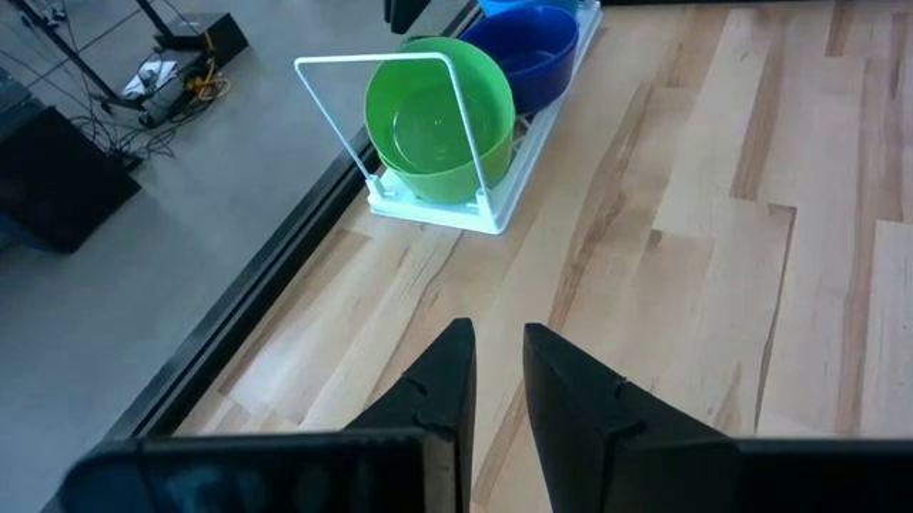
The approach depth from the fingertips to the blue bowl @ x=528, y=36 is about forty-two centimetres.
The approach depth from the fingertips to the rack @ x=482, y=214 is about twenty-seven centimetres.
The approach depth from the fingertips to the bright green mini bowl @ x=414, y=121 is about thirty-one centimetres.
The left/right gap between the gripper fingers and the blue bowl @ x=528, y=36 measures six centimetres to the right.
